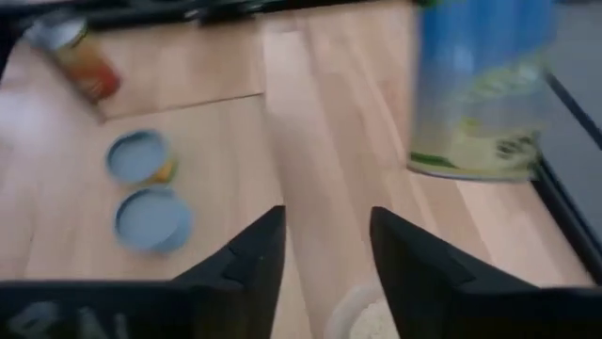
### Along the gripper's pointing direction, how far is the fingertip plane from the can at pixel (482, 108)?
Close to 5.6 cm.

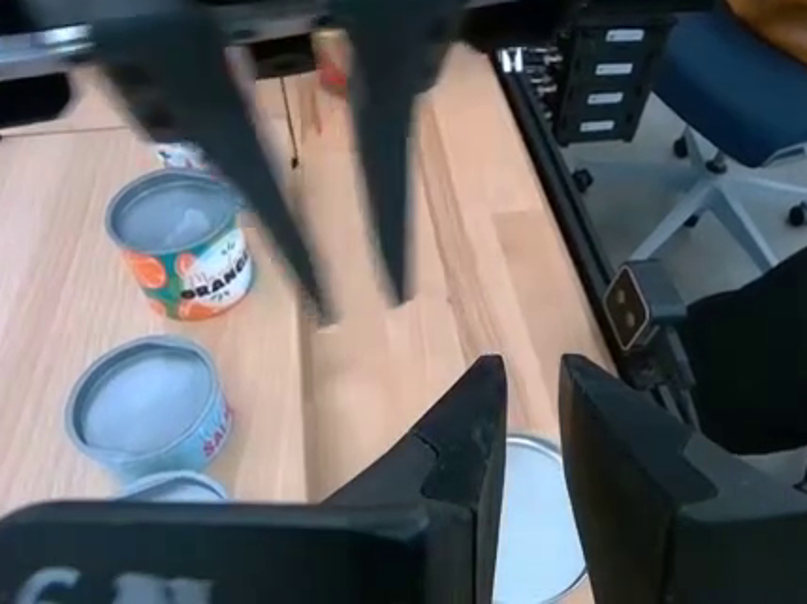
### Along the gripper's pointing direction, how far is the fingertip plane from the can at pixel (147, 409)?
Close to 14.3 cm.

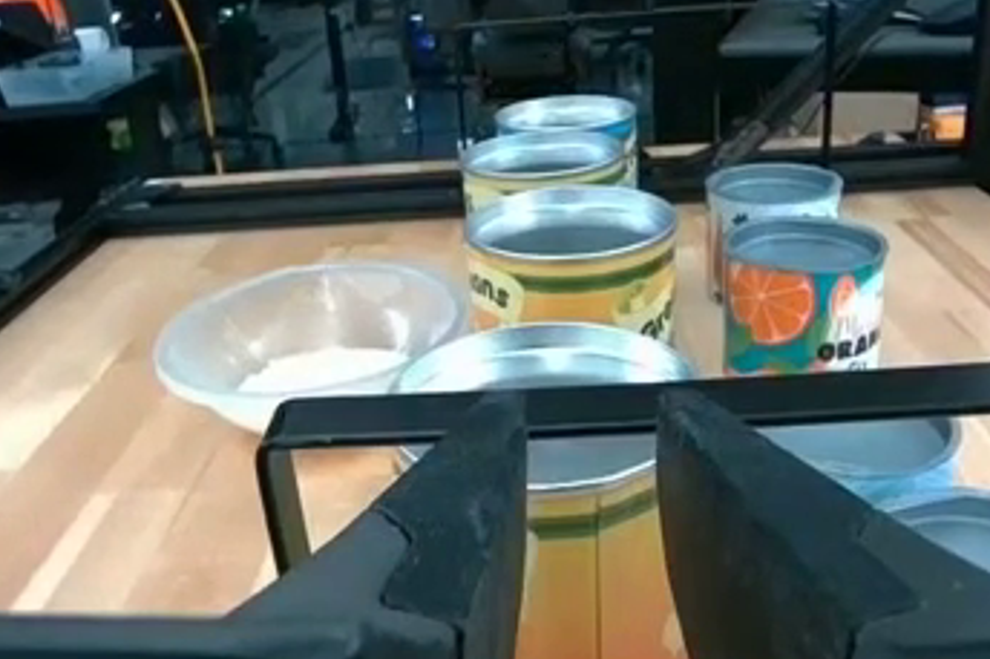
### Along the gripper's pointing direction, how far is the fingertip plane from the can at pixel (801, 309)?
Close to 23.0 cm.

